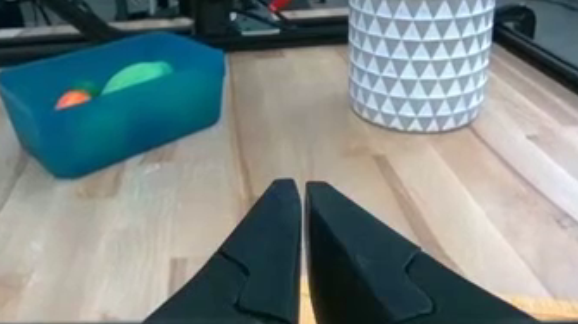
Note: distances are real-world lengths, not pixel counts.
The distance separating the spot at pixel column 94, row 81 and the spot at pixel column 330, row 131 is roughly 242 mm.
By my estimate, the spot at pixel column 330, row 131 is 519 mm from the camera.
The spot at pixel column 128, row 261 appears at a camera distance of 365 mm.
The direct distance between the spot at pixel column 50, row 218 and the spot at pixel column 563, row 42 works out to 3304 mm.
